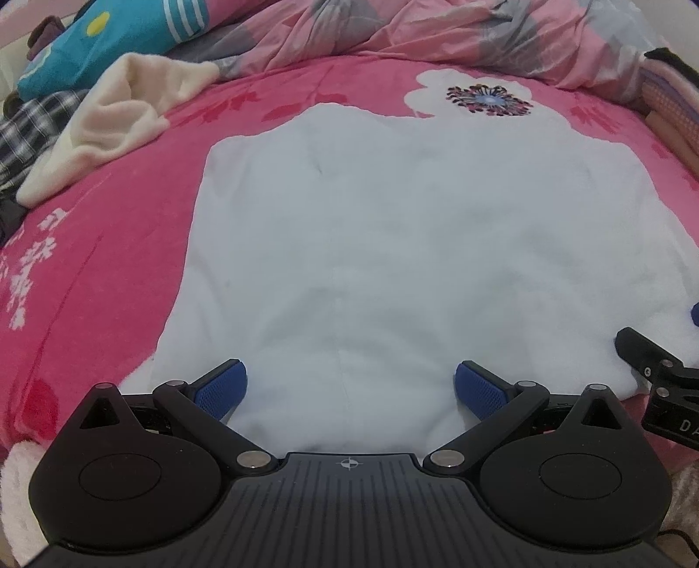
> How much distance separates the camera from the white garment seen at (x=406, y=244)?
7.2 in
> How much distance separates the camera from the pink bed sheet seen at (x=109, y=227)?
9.2 in
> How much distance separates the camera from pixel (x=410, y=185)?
8.1 in
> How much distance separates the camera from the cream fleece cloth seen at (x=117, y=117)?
12.5 in
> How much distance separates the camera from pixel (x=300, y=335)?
6.2 in
